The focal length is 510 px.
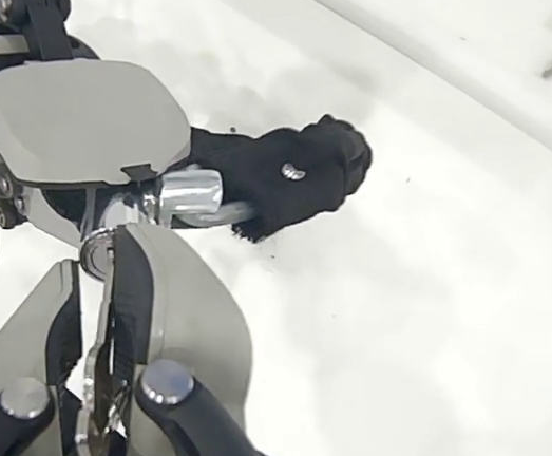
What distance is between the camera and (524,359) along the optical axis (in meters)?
0.435

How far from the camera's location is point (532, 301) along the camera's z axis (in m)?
0.428

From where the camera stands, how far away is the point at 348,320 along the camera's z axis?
437mm

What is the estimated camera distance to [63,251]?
44.0cm

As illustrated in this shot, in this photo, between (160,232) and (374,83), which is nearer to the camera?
(160,232)

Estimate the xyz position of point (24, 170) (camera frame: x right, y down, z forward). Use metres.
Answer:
(-0.062, -0.015, 0.116)

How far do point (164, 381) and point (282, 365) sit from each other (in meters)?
0.375

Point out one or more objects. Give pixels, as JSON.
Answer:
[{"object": "key", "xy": [94, 411]}]

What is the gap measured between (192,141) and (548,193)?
1.088ft

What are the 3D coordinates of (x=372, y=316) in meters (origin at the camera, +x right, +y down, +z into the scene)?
(0.073, 0.071, 0.436)

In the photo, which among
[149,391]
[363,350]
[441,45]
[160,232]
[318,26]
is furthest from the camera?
[363,350]

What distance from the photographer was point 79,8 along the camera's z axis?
406 millimetres

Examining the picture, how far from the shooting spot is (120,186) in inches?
5.07

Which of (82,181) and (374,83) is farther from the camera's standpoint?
(374,83)

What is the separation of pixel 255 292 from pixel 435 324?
13.9 cm

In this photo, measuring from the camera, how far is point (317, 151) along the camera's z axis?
16.7 centimetres

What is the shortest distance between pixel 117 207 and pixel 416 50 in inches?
11.59

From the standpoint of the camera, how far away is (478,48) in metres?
0.368
